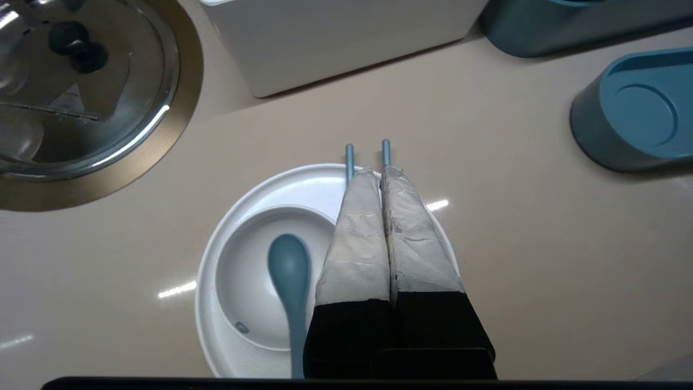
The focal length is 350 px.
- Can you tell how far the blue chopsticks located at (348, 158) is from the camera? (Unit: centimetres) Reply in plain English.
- The blue chopsticks located at (348, 158) is at a depth of 33.9 centimetres.
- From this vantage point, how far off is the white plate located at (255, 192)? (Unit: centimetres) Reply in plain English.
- The white plate located at (255, 192) sits 33.8 centimetres from the camera.
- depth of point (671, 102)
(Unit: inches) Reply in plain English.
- Point (671, 102) is at a depth of 14.6 inches.
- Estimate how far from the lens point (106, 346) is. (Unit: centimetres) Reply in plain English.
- The depth of point (106, 346) is 31.0 centimetres.
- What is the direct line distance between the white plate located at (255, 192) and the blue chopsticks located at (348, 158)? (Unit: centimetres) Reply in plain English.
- In the real scene, the white plate located at (255, 192) and the blue chopsticks located at (348, 158) are separated by 9.5 centimetres, point to point.
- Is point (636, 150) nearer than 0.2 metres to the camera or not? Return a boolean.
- False
